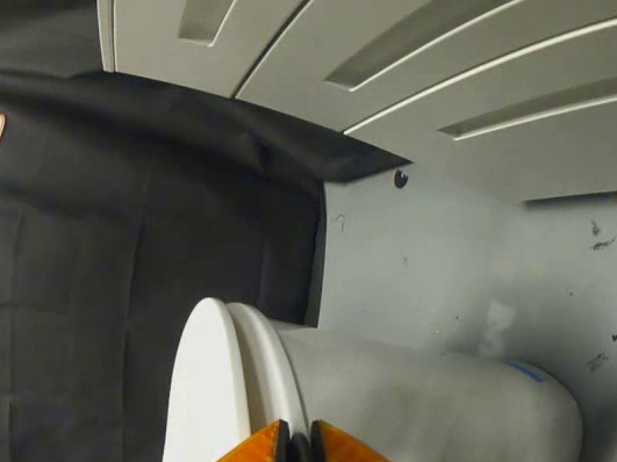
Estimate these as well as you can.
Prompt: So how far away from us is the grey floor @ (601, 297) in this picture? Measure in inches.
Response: ~14.7 in

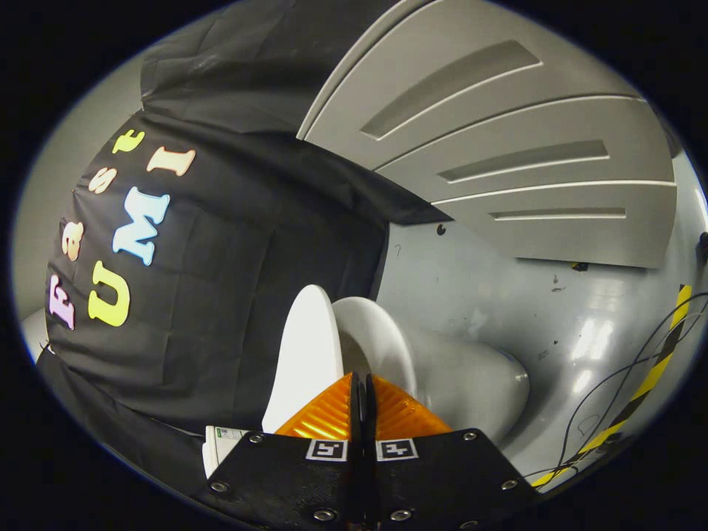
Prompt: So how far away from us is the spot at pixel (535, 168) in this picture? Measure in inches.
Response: ~7.0 in

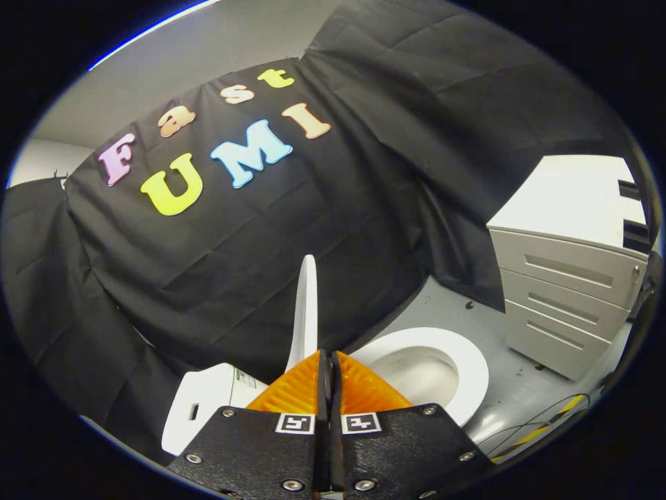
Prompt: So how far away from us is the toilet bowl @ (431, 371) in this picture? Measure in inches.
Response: ~16.0 in

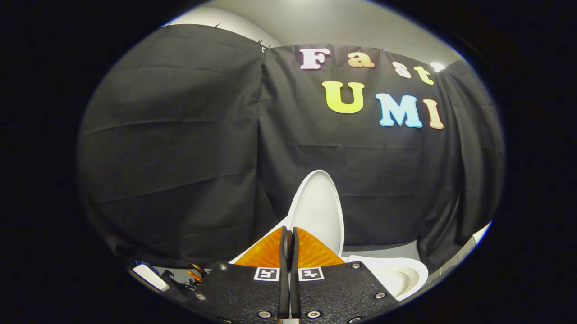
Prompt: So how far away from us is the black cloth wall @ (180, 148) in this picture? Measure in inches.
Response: ~22.3 in

